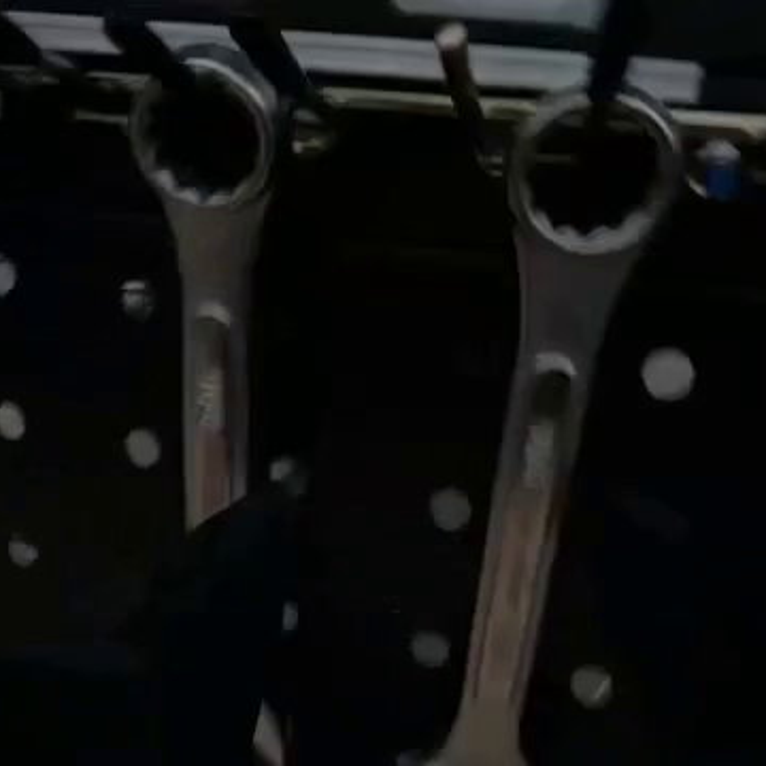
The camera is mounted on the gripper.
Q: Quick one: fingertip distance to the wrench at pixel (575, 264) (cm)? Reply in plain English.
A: That's about 4.2 cm.
